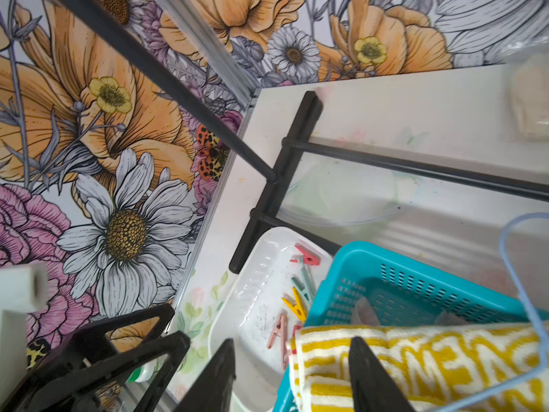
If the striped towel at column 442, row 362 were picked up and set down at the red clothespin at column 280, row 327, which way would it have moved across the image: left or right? Left
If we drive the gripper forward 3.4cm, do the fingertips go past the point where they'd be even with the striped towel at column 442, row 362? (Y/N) N
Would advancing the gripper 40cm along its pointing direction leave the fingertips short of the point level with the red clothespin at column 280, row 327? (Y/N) N
